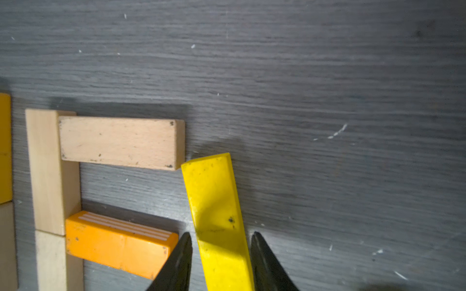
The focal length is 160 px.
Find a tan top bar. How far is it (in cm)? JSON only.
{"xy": [121, 142], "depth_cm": 10.7}
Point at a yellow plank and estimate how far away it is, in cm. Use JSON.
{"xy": [214, 196], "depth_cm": 9.6}
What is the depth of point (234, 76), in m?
0.10
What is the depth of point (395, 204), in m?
0.09
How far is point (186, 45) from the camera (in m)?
0.11
